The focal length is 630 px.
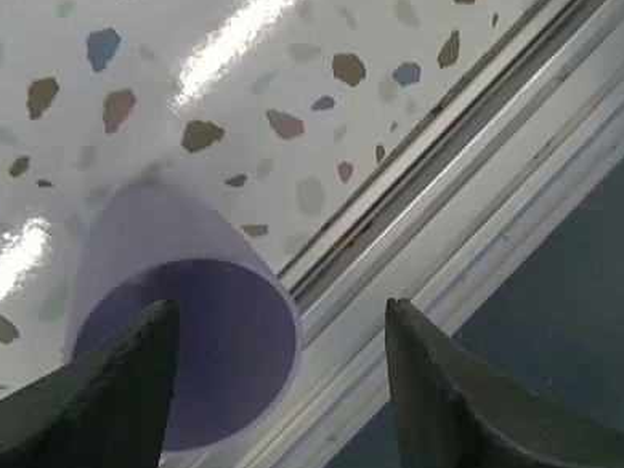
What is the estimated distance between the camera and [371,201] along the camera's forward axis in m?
0.332

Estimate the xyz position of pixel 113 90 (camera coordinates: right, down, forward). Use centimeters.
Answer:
(-8.5, -6.2, 26.6)

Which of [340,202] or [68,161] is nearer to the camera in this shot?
[68,161]

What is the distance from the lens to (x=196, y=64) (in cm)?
27.4

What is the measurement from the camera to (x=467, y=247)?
0.363 metres

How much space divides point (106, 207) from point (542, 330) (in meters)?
0.286

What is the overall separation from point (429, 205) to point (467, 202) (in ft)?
0.082

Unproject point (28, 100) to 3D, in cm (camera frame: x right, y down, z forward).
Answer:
(-11.7, -5.5, 25.6)

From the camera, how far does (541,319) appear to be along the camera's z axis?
0.407m

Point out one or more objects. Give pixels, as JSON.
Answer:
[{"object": "matte lavender cup", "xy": [188, 326]}]

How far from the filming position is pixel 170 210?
246mm

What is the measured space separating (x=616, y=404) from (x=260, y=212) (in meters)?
0.326

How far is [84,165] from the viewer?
0.274 m

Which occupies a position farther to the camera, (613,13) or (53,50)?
(613,13)

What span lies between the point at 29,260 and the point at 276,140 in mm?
125

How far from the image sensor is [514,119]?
0.342 meters

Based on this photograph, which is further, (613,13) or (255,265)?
(613,13)

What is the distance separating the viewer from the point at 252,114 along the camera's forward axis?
0.291 meters
